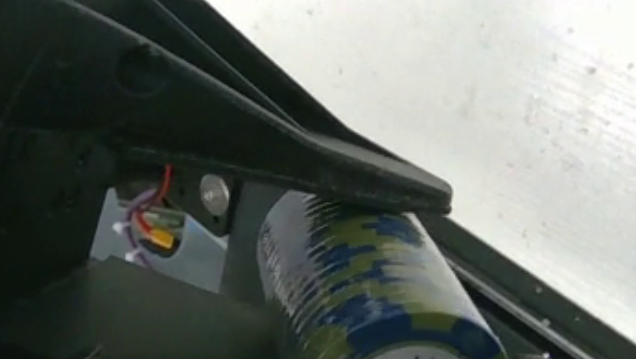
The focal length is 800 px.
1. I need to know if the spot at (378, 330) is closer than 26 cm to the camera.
Yes.
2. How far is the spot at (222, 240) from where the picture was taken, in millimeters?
588 mm.
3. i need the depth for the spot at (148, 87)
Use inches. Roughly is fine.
5 in.
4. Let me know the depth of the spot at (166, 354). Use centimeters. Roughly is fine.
16 cm.
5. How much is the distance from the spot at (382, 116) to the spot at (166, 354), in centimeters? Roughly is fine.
31 cm.
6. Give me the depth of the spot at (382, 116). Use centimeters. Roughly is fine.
46 cm.
